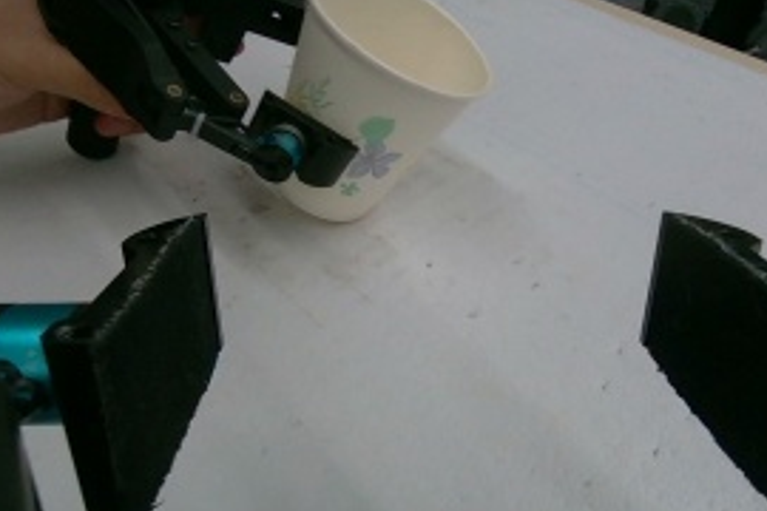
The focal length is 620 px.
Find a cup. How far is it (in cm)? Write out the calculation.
Pixel: (390, 72)
Endpoints: (291, 83), (455, 119)
Apparent size = sqrt((455 - 291)^2 + (119 - 83)^2) = 168 px
Real size: about 6.4 cm
Distance = focal length * real size / apparent size = 620 * 6.4 / 168 = 23.6 cm
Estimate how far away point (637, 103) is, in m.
0.368
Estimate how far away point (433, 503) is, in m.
0.184
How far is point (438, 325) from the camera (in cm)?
23.5
